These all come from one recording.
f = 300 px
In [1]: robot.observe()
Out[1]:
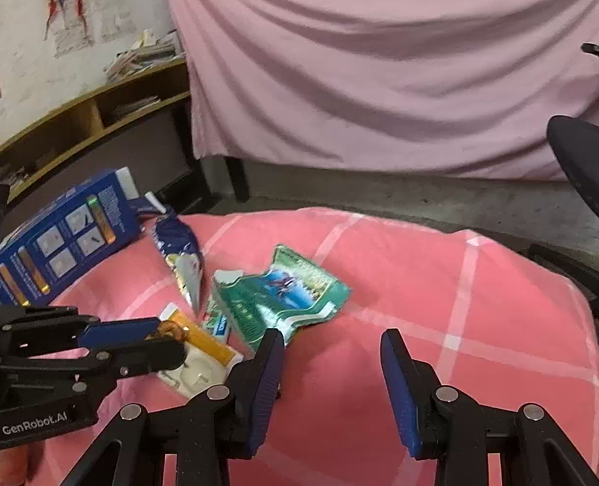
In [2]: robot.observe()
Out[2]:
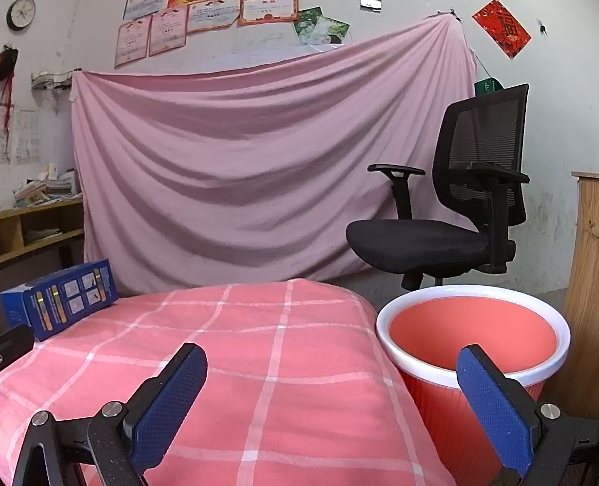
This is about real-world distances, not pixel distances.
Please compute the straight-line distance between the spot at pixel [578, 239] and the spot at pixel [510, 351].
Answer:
Roughly 48.3cm
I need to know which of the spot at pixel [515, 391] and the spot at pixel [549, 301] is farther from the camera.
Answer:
The spot at pixel [549, 301]
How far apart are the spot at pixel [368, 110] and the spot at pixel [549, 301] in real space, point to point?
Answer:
Roughly 139.1cm
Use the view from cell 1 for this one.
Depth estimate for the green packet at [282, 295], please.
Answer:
Roughly 19.2cm
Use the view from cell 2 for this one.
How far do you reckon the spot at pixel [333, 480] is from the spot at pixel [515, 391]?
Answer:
Roughly 11.5cm
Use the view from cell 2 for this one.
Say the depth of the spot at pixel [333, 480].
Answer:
Roughly 12.4cm
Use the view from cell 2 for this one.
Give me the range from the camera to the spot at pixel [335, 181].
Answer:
Roughly 117.6cm
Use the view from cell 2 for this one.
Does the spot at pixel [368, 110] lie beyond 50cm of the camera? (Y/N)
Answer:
Y
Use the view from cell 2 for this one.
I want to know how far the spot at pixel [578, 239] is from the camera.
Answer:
Roughly 54.7cm
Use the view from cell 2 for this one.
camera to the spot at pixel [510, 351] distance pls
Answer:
Roughly 37.4cm
